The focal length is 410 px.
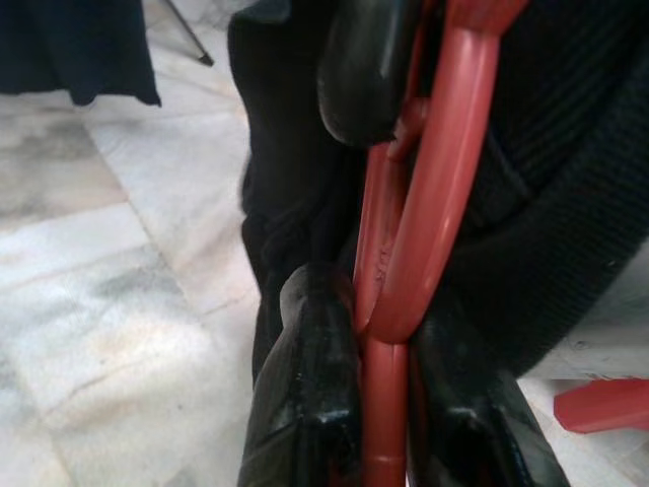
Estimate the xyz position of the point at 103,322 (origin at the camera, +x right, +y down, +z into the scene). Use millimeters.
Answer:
(-411, 142, 736)

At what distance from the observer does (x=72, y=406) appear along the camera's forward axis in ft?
2.18

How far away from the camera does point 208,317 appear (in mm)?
777

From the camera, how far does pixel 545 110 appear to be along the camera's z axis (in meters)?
0.06

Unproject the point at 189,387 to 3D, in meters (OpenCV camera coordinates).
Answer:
(-0.248, 0.248, 0.710)

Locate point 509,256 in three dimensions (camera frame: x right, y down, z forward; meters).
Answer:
(0.032, 0.002, 0.074)

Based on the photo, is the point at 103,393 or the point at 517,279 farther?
the point at 103,393

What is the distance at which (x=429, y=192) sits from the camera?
0.06 meters

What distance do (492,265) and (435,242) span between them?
0.02 m

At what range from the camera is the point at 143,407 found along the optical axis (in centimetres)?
68.1

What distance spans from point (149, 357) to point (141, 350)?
20 mm

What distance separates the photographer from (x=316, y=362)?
0.06 metres

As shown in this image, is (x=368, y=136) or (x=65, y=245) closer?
(x=368, y=136)

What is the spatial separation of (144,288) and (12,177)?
1.247ft

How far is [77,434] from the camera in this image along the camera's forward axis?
64.5cm

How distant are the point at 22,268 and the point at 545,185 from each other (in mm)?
922

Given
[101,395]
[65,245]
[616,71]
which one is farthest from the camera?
[65,245]

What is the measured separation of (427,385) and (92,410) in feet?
2.52

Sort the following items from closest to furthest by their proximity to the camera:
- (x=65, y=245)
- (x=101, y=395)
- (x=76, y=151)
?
(x=101, y=395) < (x=65, y=245) < (x=76, y=151)

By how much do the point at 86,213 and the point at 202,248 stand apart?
0.24 meters

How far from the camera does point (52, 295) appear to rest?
742mm

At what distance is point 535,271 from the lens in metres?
0.07

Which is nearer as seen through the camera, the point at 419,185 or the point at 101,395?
the point at 419,185
